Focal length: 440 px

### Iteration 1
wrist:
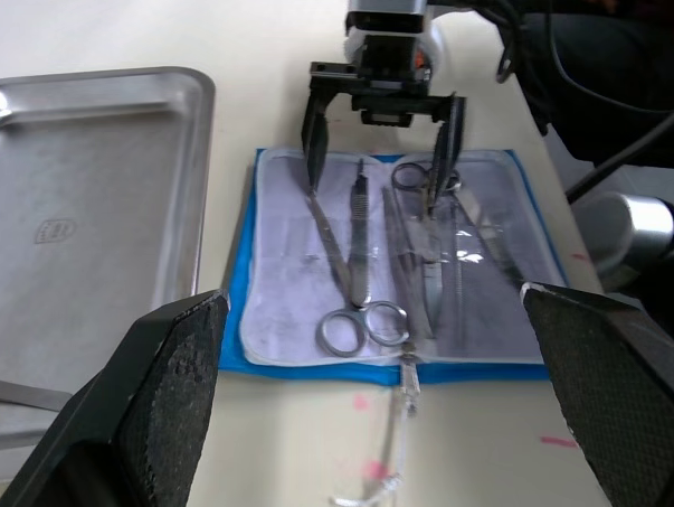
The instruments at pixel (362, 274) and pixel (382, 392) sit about 6.3 centimetres from each other.
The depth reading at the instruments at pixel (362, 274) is 23.8 centimetres.
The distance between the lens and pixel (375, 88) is 26.4 centimetres.

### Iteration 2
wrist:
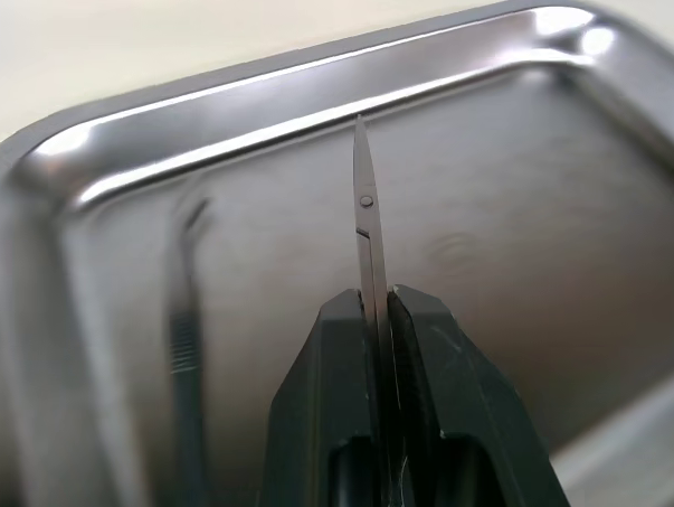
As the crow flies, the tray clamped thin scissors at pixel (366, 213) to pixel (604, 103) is 19.4 centimetres.
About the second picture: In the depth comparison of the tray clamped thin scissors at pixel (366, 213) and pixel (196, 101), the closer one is the tray clamped thin scissors at pixel (366, 213).
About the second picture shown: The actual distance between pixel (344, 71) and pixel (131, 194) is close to 10.8 centimetres.
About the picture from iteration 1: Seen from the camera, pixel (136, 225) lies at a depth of 27.9 centimetres.
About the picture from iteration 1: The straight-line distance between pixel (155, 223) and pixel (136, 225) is 1.2 centimetres.
